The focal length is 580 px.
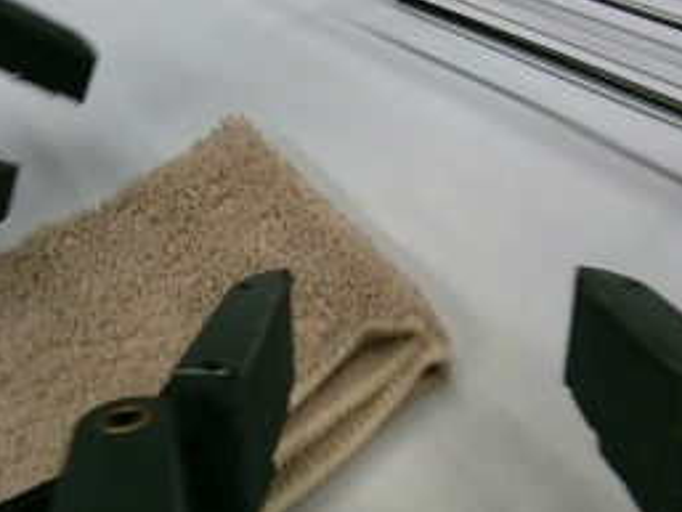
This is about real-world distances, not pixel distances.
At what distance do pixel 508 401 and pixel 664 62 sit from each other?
0.491ft

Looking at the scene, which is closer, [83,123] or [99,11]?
[83,123]

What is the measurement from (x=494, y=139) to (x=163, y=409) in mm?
170

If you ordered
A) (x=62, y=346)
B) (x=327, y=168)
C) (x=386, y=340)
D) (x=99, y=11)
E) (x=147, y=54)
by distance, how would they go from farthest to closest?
(x=99, y=11) → (x=147, y=54) → (x=327, y=168) → (x=62, y=346) → (x=386, y=340)

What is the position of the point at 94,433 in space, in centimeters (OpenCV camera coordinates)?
(-2.8, 2.0, 6.6)

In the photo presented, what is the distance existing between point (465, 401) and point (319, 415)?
4.0 cm

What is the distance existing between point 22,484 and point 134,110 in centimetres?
17.3

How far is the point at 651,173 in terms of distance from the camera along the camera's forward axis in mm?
183

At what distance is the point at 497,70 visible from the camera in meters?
0.230

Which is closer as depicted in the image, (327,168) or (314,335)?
(314,335)

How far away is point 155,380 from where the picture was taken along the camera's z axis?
0.165 m

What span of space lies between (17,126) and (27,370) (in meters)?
0.157

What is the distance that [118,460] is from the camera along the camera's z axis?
0.062 m

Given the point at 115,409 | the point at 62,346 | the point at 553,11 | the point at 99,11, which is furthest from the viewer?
the point at 99,11

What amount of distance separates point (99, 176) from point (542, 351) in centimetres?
19.1

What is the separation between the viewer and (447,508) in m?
0.139

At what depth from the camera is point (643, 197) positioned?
17.8 cm

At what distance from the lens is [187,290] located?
18.3 cm

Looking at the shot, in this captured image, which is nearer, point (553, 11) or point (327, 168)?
point (327, 168)

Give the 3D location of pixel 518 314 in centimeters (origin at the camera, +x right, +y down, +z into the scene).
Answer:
(5.2, 1.7, 16.5)

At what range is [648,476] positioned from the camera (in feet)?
0.244

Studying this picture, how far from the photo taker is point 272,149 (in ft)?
0.699

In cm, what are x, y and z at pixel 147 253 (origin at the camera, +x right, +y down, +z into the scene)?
(-6.4, -0.1, 19.7)
